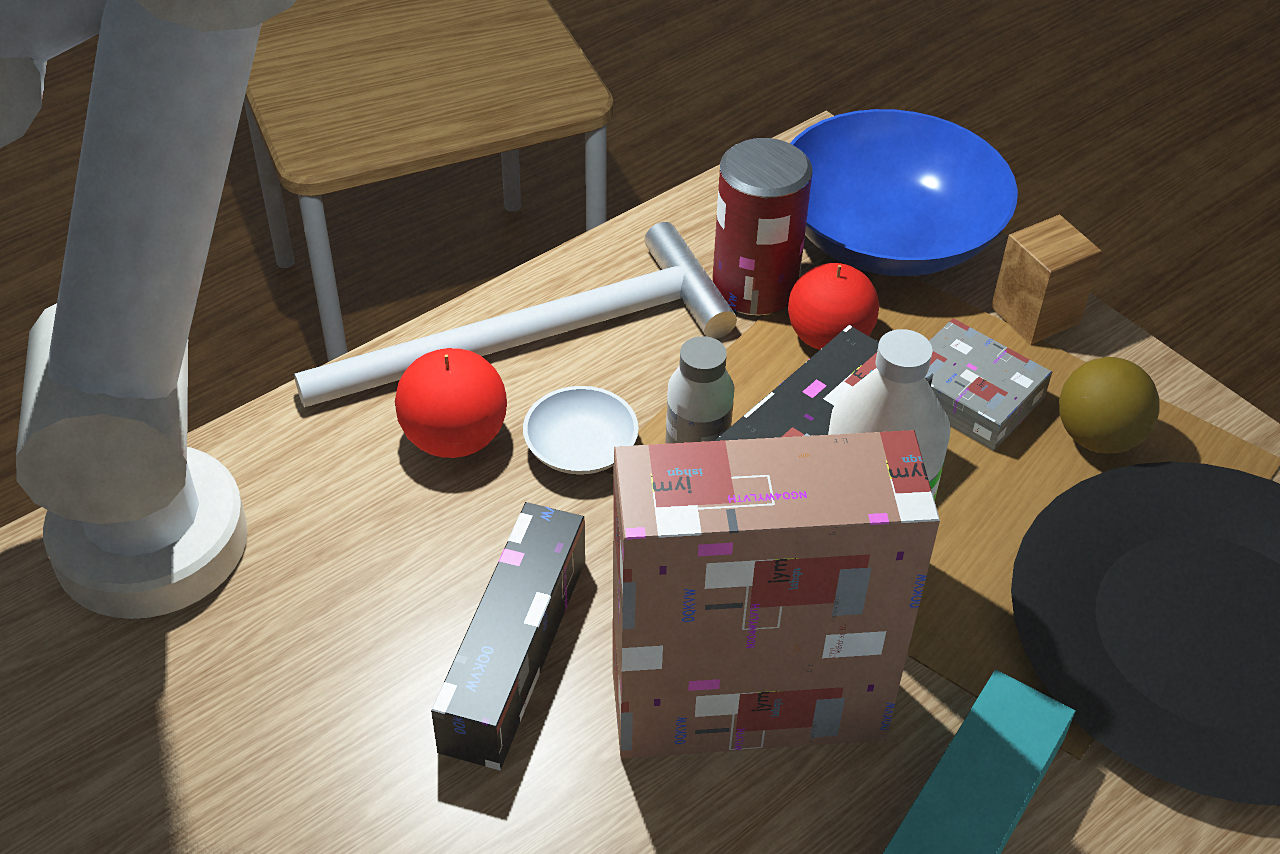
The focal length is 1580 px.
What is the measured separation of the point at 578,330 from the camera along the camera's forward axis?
3.894 feet

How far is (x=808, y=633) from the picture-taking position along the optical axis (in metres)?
0.861

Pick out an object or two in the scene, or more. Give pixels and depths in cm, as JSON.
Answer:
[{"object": "box", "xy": [765, 589], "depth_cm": 82.8}, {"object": "can", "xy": [760, 224], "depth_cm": 112.8}]

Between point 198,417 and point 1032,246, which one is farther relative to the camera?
point 198,417

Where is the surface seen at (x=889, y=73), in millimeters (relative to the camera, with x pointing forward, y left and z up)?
(2882, -454, 643)

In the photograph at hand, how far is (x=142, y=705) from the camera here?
3.149 ft

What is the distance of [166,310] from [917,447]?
0.410 meters

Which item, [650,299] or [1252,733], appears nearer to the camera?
[1252,733]

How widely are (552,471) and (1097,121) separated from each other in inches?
78.46

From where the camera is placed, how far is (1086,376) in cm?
107.7

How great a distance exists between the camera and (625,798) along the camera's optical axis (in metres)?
0.923

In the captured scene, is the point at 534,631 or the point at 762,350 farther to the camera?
the point at 762,350

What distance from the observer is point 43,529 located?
1.010 meters

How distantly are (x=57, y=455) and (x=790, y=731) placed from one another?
17.73 inches

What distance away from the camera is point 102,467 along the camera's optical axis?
910mm

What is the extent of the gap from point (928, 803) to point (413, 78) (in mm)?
1432

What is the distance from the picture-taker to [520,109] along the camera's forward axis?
6.646 ft

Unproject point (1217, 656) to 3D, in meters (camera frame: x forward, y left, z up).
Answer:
(0.990, -0.361, -0.143)
